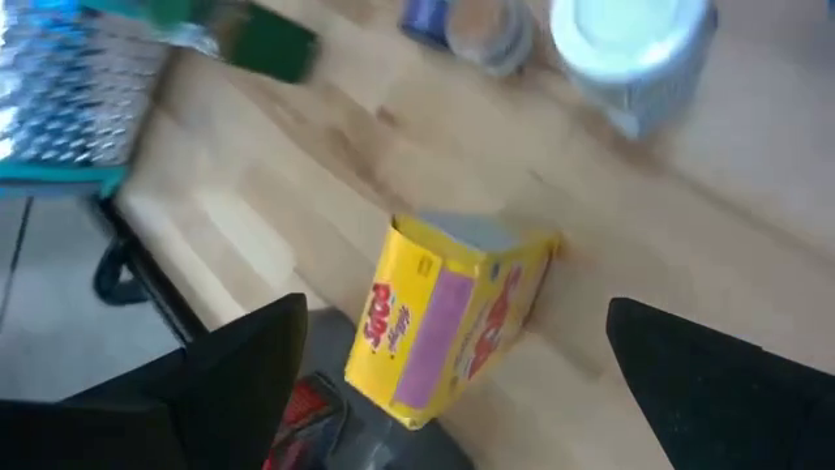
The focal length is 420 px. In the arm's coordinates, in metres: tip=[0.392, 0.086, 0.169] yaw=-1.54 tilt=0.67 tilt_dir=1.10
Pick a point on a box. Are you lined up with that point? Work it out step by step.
Box: pixel (449, 313)
Spot straight below the gripper: (599, 261)
Error right in the image ~ -0.023 m
Error up in the image ~ -0.009 m
Image right, in the arm's axes = (cos(yaw), sin(yaw)) = (cos(-1.54), sin(-1.54)) = (0.031, -1.000)
Image up, in the arm's axes = (-sin(yaw), cos(yaw)) = (1.000, 0.031)
Move = error right * image right + error up * image up = -0.023 * (0.031, -1.000) + (-0.009) * (1.000, 0.031) = (-0.010, 0.023) m
New position = tip + move = (0.392, 0.086) + (-0.010, 0.023) = (0.382, 0.109) m
Length of the move = sqrt((-0.010)**2 + 0.023**2) = 0.025 m
Lined up (within 0.02 m)? 0.025 >= 0.02, so no
